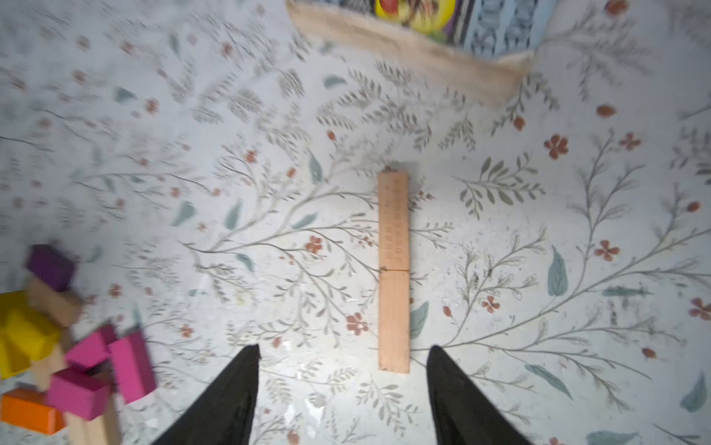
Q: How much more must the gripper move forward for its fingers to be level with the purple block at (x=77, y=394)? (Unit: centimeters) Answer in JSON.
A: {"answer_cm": 8.8}
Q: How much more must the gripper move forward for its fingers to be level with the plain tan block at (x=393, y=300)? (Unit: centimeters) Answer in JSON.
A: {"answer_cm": 9.0}
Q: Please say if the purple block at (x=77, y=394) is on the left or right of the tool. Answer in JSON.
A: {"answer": "left"}
